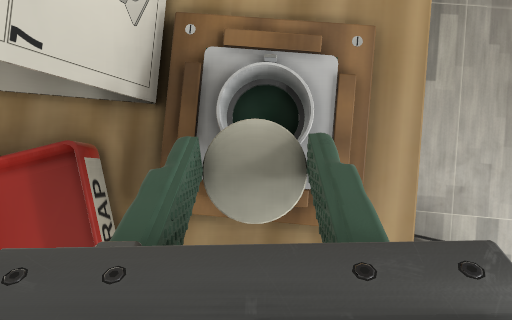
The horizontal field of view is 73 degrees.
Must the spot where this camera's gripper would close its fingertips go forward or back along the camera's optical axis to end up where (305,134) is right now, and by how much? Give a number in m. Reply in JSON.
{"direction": "forward", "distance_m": 0.036}

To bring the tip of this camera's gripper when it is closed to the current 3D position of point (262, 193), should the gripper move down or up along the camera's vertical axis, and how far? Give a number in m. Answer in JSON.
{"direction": "down", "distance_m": 0.019}

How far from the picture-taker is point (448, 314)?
60mm

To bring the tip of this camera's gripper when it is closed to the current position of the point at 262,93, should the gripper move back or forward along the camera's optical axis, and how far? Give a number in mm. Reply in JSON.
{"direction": "forward", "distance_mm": 68}

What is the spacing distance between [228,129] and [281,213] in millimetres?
47

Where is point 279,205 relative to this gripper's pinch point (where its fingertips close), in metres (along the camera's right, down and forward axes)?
(0.012, 0.024, -0.001)

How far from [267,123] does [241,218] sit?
0.046 m

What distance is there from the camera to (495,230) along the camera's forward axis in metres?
0.974

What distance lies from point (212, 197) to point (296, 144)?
0.047m

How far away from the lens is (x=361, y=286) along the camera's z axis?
0.217 ft

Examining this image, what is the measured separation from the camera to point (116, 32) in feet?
0.714

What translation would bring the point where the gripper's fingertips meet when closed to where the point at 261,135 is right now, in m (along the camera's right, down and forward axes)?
(0.004, -0.009, 0.002)

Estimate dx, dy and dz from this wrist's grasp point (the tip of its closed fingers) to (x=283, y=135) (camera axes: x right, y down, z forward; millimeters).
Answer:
(14, -9, 1)

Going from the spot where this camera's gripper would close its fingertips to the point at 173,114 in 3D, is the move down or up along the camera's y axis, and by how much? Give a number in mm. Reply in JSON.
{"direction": "up", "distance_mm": 28}

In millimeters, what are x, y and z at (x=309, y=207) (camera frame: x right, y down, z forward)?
(35, 31, 229)

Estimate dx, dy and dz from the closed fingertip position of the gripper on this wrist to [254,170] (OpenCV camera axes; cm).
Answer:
(0.0, 0.8, 0.1)

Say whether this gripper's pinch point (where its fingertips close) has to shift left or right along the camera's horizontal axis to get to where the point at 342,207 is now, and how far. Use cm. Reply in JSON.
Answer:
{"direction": "right", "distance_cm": 2.8}

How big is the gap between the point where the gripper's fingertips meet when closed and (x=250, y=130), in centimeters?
1.1

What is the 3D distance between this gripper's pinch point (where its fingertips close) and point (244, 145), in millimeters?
6

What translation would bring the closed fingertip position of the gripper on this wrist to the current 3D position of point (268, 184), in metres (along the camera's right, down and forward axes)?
(0.007, 0.015, 0.000)
